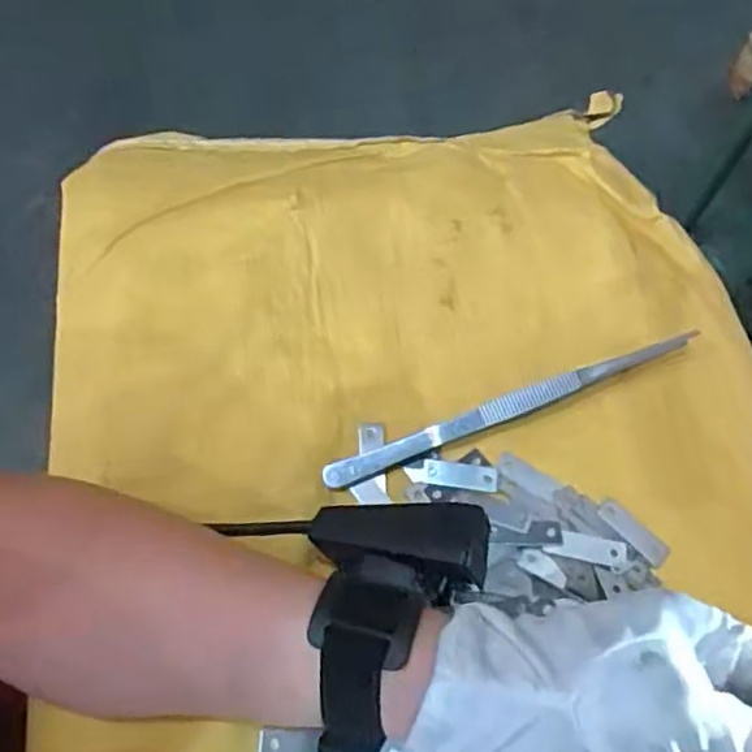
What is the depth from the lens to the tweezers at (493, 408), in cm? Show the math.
Opposite edges: (323, 482), (696, 333)
Real span parallel to the image plane: about 19.2 cm
Span in the image = sqrt((696 - 323)^2 + (482 - 333)^2) = 402 px
Focal length: about 760 px
Distance from the camera = focal length * real span / span in the image = 760 * 19.2 / 402 = 36.3 cm
